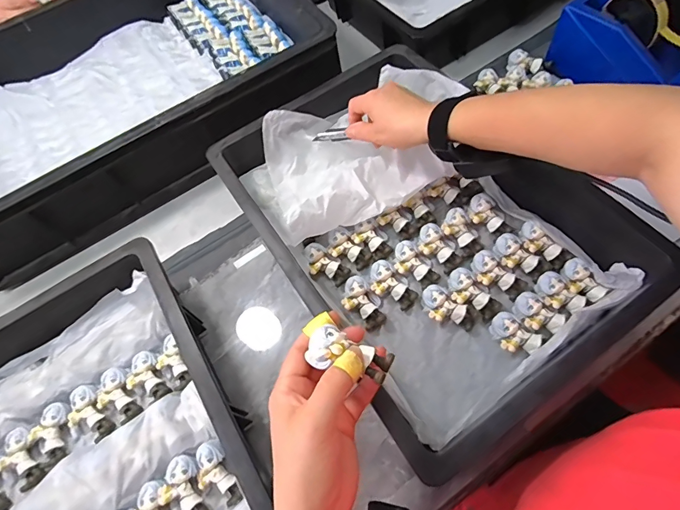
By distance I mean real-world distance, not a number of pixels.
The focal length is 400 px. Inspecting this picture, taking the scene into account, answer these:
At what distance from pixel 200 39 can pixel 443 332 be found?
612mm

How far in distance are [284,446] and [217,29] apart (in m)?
0.68

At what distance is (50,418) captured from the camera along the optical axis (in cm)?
43.7

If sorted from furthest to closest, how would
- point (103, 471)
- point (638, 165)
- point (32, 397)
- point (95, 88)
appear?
1. point (95, 88)
2. point (32, 397)
3. point (103, 471)
4. point (638, 165)

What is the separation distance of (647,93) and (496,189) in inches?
8.84

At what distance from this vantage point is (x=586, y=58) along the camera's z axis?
52.2 cm

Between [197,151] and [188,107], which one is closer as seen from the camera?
[188,107]

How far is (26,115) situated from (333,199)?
56.3 cm

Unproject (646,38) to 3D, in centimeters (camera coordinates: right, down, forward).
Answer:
(37.0, -26.1, 46.9)

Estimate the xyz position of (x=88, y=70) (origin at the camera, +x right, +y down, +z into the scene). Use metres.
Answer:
(-0.427, -0.315, 0.696)

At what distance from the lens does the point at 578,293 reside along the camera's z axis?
417mm

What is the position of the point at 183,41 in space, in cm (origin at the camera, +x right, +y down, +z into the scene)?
(-27.3, -37.5, 71.3)

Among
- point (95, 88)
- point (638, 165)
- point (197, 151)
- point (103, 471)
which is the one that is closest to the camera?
point (638, 165)

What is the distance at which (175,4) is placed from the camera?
71.9 cm

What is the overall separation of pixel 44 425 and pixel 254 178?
0.36 meters

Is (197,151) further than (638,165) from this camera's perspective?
Yes

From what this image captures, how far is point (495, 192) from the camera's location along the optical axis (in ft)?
1.64

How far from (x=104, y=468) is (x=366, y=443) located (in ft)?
0.85

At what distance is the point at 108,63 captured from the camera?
0.70 m

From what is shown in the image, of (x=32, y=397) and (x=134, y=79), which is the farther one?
(x=134, y=79)

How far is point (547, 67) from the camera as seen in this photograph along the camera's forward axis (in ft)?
1.88

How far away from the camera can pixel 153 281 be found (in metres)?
0.42

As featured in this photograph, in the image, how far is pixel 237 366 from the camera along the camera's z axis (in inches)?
18.16
